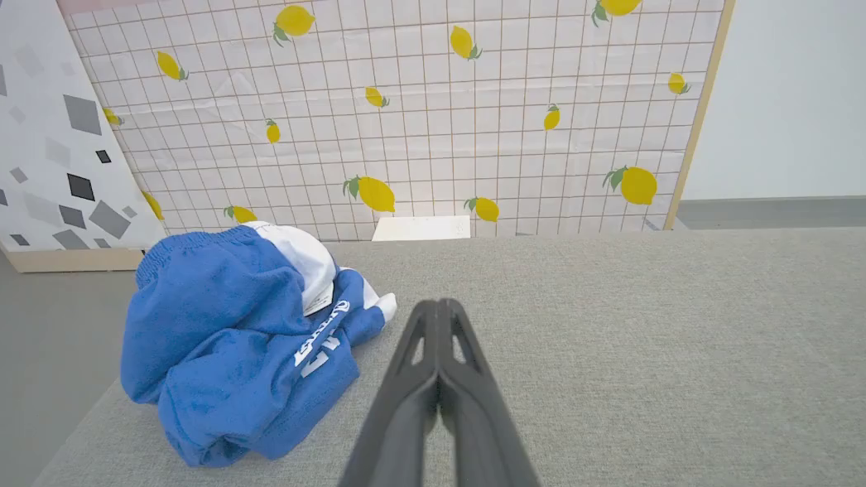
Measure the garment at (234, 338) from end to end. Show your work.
Actual size ≈ 15.5 cm
Edge pixels: (166, 434), (309, 235)
Apparent size = √((309 − 166)² + (434 − 235)²) = 245 px
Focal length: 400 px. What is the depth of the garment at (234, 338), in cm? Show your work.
Depth = focal length × actual size ÷ apparent size = 400 × 15.5 ÷ 245 = 25.3 cm
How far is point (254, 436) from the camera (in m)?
0.211
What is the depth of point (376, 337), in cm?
31.5
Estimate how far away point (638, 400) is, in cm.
24.8
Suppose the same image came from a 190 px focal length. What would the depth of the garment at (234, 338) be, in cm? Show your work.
Depth = focal length × actual size ÷ apparent size = 190 × 15.5 ÷ 245 = 12.0 cm
